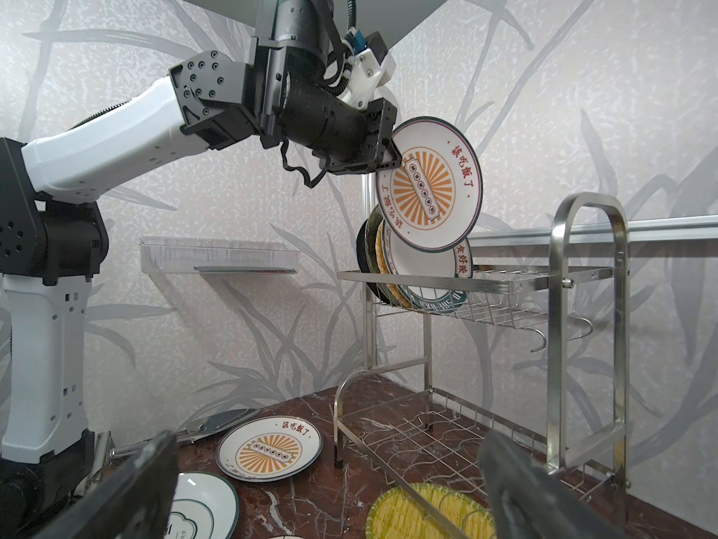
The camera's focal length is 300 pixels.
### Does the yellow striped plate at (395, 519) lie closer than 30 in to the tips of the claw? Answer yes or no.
Yes.

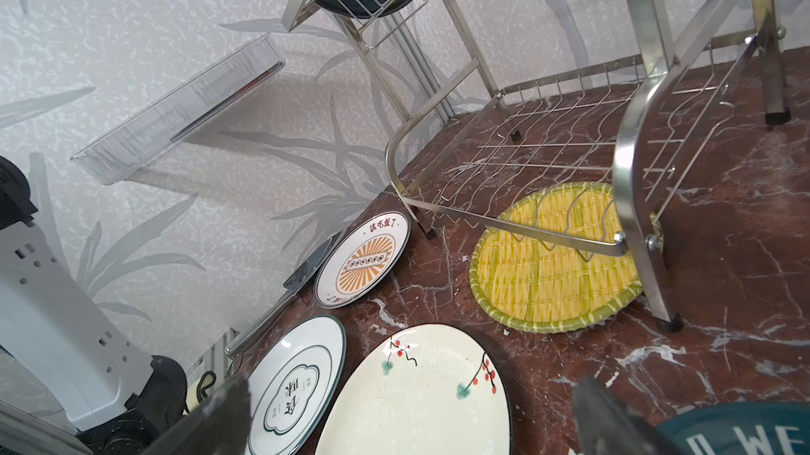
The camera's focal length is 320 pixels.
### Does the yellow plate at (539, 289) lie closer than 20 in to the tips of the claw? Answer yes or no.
Yes.

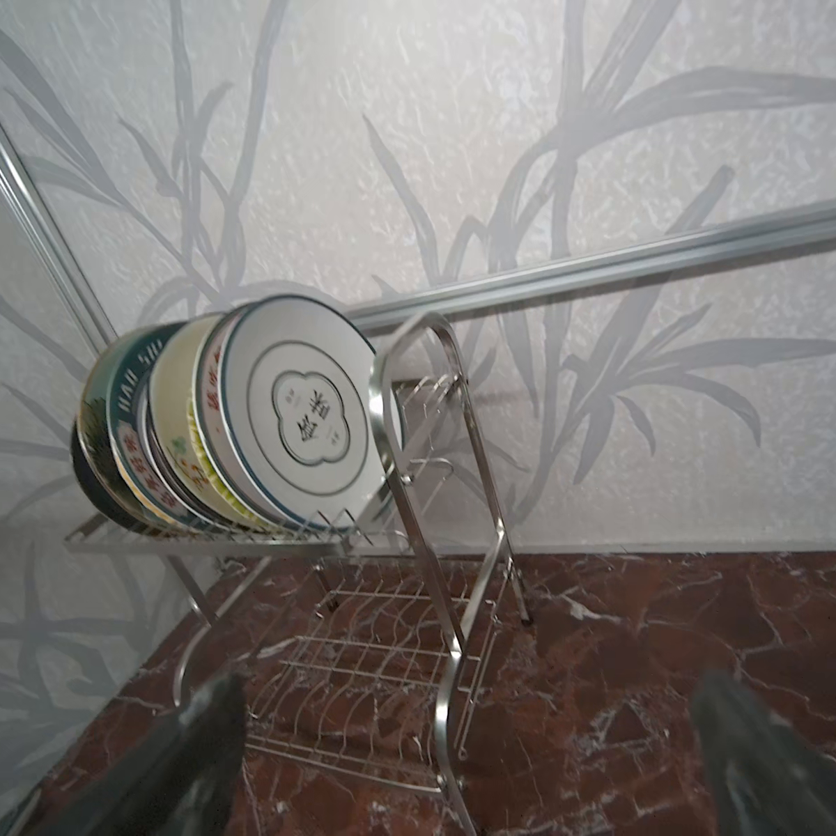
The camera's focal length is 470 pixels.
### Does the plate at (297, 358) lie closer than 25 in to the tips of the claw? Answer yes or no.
Yes.

